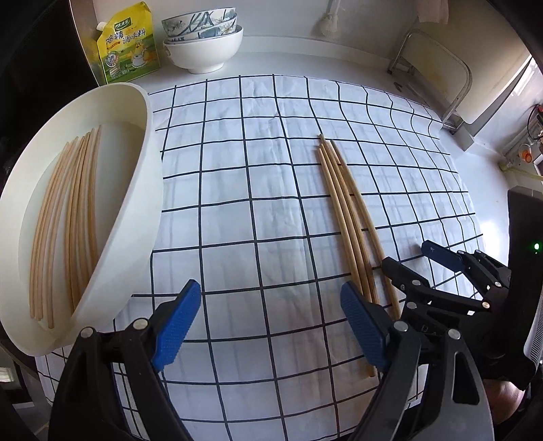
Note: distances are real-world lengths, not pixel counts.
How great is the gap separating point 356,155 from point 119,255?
24.7 centimetres

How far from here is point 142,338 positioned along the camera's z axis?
0.205 ft

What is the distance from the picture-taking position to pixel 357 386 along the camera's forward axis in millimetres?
132

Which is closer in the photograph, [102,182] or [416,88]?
[102,182]

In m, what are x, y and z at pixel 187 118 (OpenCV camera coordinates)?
(-0.104, -0.136, 0.218)

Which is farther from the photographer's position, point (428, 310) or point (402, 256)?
point (402, 256)

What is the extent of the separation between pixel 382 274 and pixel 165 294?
7.62 inches

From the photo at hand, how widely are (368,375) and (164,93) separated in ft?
1.348

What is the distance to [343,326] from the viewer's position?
0.503 ft

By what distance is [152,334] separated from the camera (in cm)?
6.8

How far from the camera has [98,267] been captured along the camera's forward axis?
7.8 cm

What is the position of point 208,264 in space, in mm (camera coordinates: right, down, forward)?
(-50, 30, 162)

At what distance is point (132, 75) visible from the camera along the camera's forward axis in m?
0.259

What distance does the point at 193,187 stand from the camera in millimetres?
186

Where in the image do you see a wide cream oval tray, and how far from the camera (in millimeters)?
(142,190), 107 millimeters

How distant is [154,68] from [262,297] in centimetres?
44.8

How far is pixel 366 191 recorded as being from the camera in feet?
0.668

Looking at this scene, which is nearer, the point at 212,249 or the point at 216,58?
the point at 212,249
